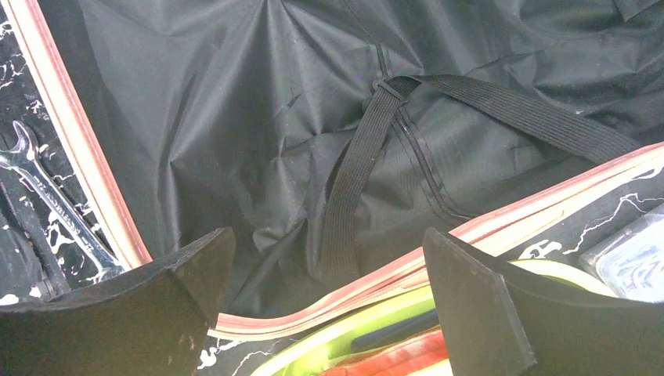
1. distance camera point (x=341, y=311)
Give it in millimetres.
roughly 196 mm
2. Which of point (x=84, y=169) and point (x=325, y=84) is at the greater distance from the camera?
point (x=325, y=84)
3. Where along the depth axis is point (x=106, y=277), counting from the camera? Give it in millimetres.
roughly 326 mm
